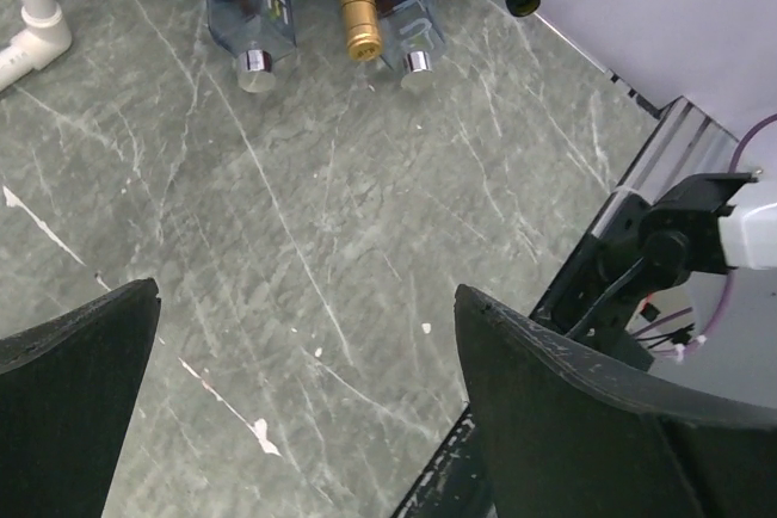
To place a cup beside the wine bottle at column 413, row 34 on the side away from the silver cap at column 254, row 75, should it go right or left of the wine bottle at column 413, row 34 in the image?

Right

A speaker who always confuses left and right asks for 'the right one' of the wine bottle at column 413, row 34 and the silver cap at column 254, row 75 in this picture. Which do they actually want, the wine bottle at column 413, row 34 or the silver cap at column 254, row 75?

The silver cap

